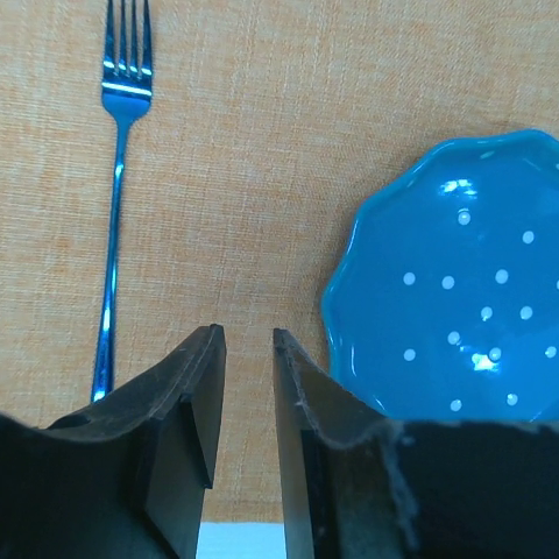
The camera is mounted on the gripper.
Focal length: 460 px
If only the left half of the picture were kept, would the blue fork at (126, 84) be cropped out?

No.

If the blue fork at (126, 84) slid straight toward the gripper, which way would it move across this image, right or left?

Right.

